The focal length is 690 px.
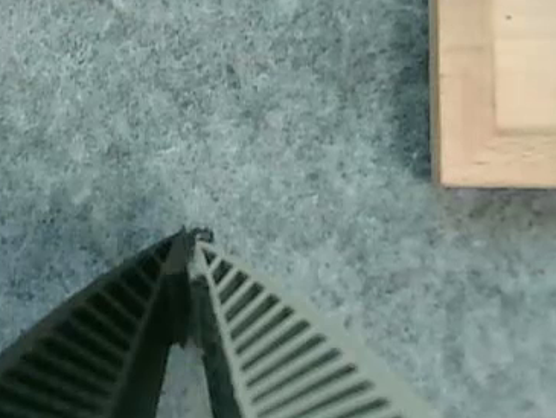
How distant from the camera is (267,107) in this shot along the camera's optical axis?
0.442 feet

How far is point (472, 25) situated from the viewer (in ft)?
0.414

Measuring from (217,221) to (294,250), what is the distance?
0.016 m

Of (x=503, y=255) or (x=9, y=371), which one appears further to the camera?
(x=503, y=255)

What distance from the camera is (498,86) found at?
0.132 metres

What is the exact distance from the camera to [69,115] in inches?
5.31

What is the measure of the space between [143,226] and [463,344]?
2.51 inches

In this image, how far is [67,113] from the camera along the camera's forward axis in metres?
0.135

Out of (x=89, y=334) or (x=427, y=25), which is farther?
(x=427, y=25)

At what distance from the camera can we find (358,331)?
13.4 cm

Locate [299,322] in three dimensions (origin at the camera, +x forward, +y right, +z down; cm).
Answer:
(10.1, 0.3, 1.6)

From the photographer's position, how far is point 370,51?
5.32 inches

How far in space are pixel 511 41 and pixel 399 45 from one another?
20mm

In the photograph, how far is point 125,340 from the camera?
10.3cm

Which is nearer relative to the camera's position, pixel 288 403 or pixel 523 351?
pixel 288 403

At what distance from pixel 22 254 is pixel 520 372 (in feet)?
0.316

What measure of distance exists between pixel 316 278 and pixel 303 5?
54mm

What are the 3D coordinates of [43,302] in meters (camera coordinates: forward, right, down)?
(0.133, -0.046, 0.018)

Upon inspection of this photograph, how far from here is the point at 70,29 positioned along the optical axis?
13.5 centimetres

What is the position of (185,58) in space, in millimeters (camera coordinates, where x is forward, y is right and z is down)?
(135, -19, -30)

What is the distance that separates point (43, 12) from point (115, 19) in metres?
0.015
